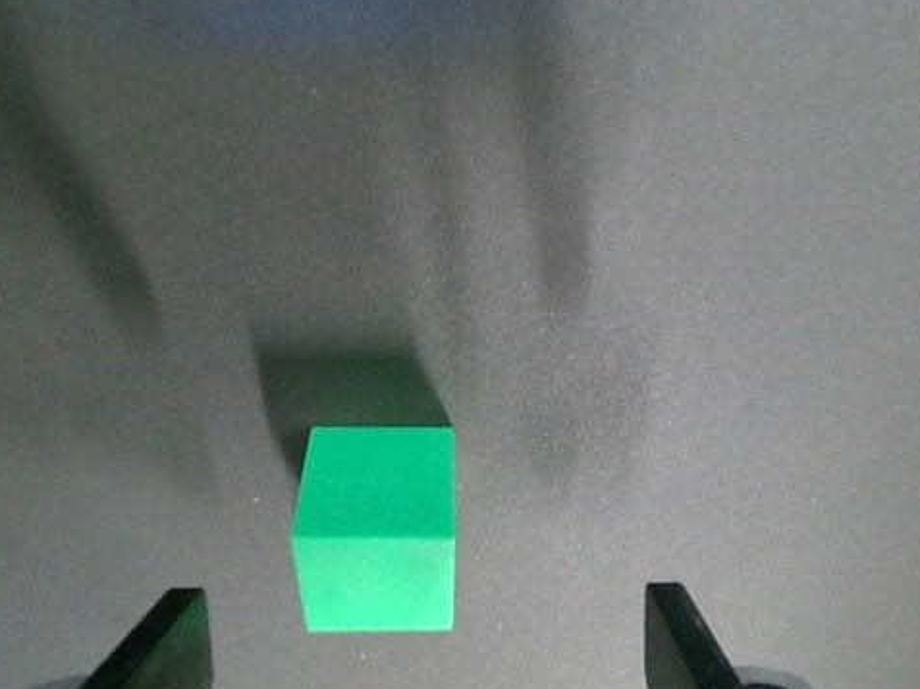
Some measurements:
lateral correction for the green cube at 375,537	Left
